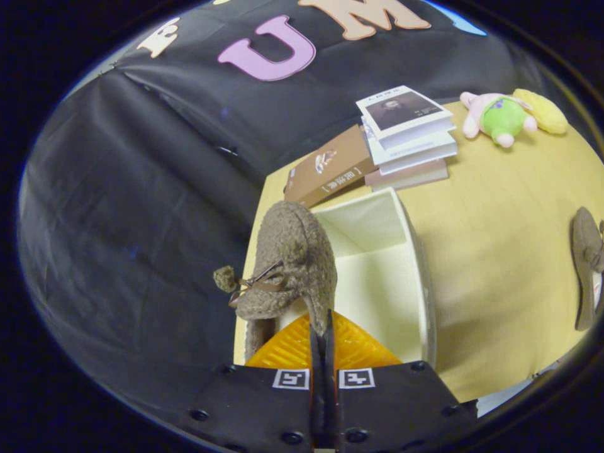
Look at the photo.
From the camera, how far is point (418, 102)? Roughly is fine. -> I'd estimate 13 in.
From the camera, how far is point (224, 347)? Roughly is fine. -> I'd estimate 24 in.
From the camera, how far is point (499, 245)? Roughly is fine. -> I'd estimate 8 in.
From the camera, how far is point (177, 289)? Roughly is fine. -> I'd estimate 23 in.
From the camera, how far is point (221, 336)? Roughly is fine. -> I'd estimate 25 in.
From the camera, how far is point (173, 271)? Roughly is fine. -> I'd estimate 23 in.
